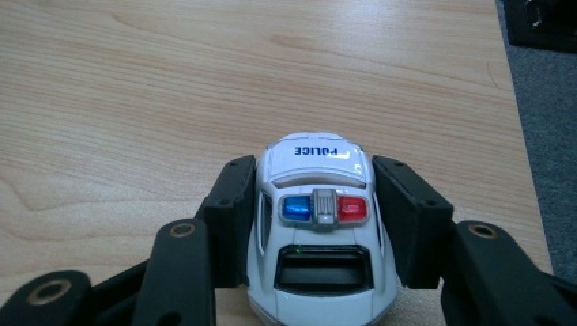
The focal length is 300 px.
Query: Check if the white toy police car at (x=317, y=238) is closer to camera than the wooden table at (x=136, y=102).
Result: yes
